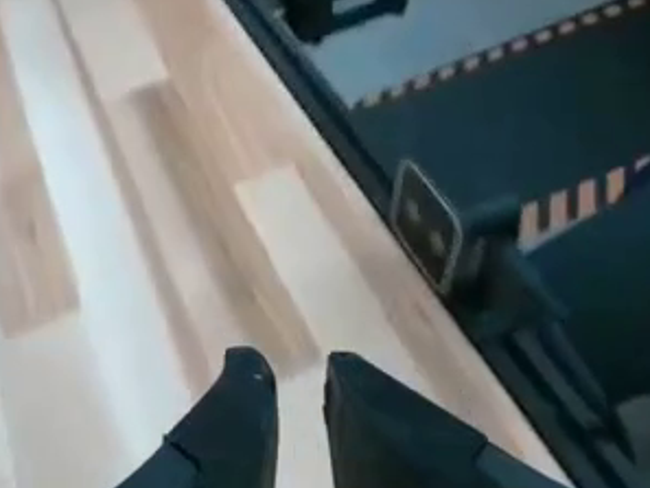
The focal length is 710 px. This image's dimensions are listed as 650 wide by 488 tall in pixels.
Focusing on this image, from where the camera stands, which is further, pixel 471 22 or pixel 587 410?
pixel 471 22

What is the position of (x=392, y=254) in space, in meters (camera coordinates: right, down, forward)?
(0.029, 0.005, 0.321)

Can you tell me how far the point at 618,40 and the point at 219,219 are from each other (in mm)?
1670

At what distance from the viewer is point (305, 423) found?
272 mm

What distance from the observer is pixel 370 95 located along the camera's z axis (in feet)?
5.599

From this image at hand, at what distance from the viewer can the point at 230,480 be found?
0.214 feet

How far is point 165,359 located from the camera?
0.292m

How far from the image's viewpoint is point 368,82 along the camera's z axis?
1739mm

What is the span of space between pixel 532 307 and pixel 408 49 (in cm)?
162.9

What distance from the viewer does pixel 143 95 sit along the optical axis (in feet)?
1.326

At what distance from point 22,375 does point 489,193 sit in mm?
204

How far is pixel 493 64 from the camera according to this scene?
173.8 cm

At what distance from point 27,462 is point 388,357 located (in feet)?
0.490

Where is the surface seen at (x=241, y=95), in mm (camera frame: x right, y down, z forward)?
(-48, -84, 398)

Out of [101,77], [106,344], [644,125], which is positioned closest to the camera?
[106,344]

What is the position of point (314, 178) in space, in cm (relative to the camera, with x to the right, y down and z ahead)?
(-0.7, -3.2, 35.3)

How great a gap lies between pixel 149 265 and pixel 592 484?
200mm

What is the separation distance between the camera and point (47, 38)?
45.0 centimetres

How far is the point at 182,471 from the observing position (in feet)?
0.216

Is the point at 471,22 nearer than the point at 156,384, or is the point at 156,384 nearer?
the point at 156,384

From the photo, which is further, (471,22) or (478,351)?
(471,22)

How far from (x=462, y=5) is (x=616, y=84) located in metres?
0.457

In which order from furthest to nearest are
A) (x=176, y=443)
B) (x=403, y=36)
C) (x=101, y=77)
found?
(x=403, y=36) > (x=101, y=77) > (x=176, y=443)
